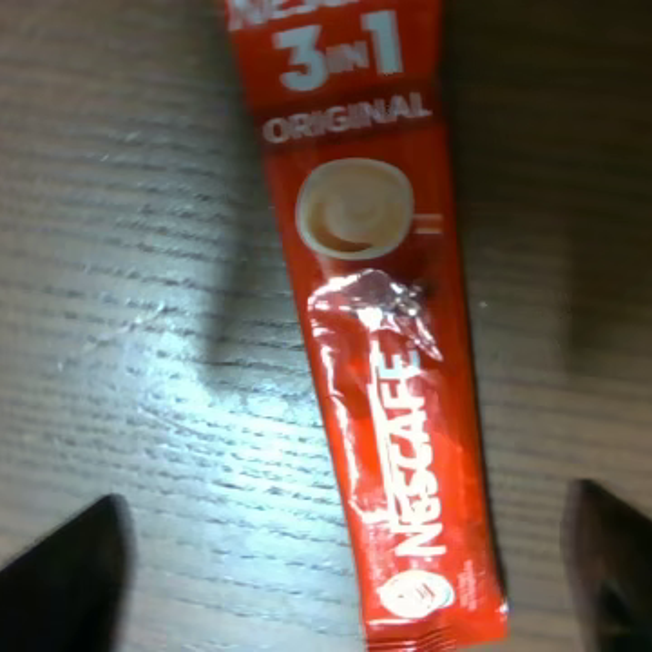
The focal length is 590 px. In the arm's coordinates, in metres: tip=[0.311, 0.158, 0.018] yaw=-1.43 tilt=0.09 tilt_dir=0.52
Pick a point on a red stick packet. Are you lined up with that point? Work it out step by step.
Red stick packet: pixel (337, 55)
Where the gripper would land: (338, 475)
Offset right in the image: about -0.001 m
Offset up in the image: about 0.073 m
Image right, in the arm's axes = (cos(yaw), sin(yaw)) = (cos(-1.43), sin(-1.43)) = (0.140, -0.990)
Image up, in the arm's axes = (-sin(yaw), cos(yaw)) = (0.990, 0.140)
Move = offset right * image right + offset up * image up = -0.001 * (0.140, -0.990) + 0.073 * (0.990, 0.140) = (0.072, 0.011) m
Goal = tip + move = (0.311, 0.158) + (0.072, 0.011) = (0.383, 0.169) m
Distance to move = sqrt(0.072^2 + 0.011^2) = 0.073 m
Lined up (within 0.02 m)? 0.073 >= 0.02, so no
